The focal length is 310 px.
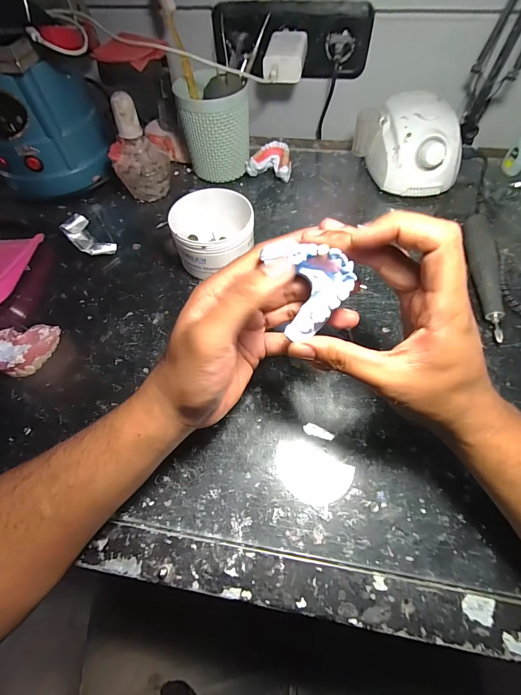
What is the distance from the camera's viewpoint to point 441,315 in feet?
0.556

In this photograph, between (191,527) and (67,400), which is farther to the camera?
(67,400)

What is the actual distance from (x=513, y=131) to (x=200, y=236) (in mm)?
524

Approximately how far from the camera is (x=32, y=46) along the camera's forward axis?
0.353 metres

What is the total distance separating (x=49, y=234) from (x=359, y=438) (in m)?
0.461

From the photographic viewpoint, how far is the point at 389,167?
1.395ft

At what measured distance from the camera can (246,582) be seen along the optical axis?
8.90 inches

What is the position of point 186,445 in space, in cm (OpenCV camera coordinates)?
(-6.6, 8.7, 27.8)

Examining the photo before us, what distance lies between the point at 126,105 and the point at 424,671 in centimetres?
78.9

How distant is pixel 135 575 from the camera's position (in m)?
0.230

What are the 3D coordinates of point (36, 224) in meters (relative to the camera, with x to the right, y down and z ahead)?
(-0.309, -0.170, 0.432)

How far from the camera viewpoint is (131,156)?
16.17 inches

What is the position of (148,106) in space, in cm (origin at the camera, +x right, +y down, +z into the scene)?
(-18.9, -40.4, 52.7)

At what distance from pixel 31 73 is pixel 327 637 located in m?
0.827

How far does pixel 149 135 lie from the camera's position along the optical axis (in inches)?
19.05

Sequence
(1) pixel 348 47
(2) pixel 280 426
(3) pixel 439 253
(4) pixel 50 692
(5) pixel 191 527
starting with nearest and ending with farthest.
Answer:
1. (3) pixel 439 253
2. (5) pixel 191 527
3. (2) pixel 280 426
4. (1) pixel 348 47
5. (4) pixel 50 692

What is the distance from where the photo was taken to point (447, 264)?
160mm

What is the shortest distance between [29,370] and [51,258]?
173 mm

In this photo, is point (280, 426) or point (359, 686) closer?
point (280, 426)

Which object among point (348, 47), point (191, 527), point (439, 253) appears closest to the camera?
point (439, 253)

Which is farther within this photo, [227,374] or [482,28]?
[482,28]

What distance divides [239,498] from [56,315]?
284mm

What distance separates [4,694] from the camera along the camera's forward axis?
28.34 inches
